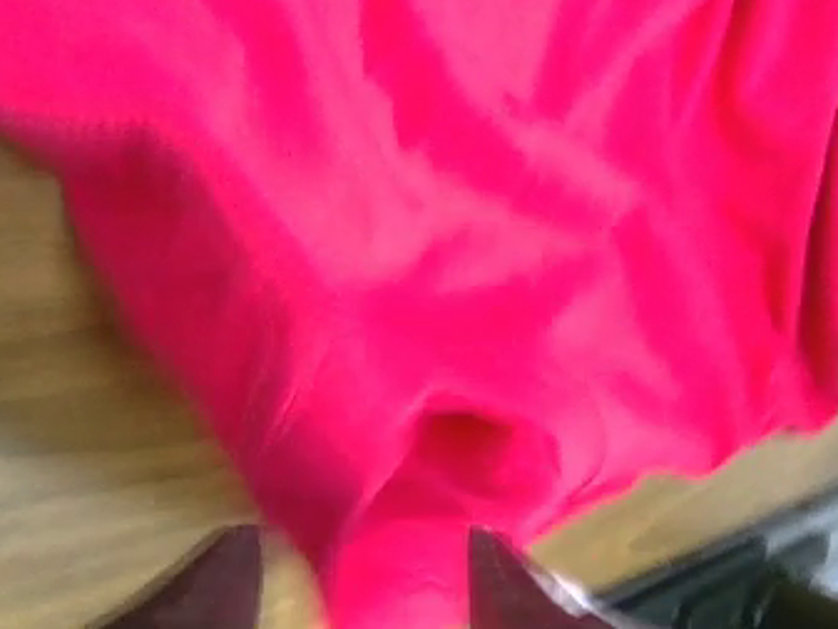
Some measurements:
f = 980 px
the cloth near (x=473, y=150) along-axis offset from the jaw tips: 14.4 centimeters.
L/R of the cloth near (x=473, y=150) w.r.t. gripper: Right.
